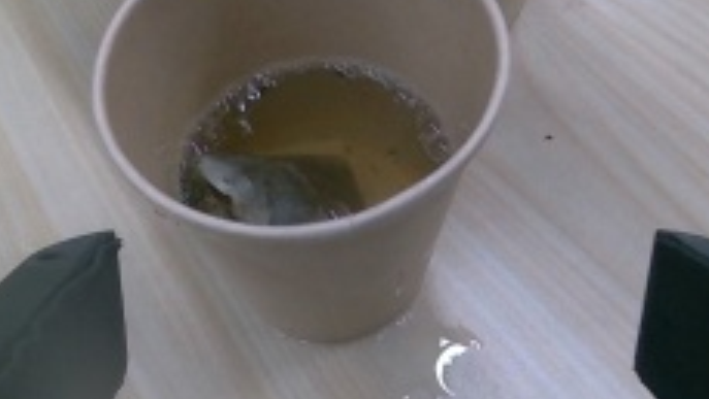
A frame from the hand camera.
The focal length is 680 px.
[request] Is the paper cup seen at (308, 115) less than 300 mm from the camera?
[reply] Yep
[request] Is pixel (651, 143) less than 100 mm from the camera?
[reply] Nope
[request] Is the soaked tea bag seen at (277, 184) less than 360 mm from the camera?
[reply] Yep
[request] Is pixel (599, 168) less than 110 mm from the camera?
[reply] Nope
[request] Is pixel (205, 4) less than 60 mm from the camera?
[reply] Nope
[request] Is pixel (38, 372) less than 200 mm from the camera?
[reply] Yep
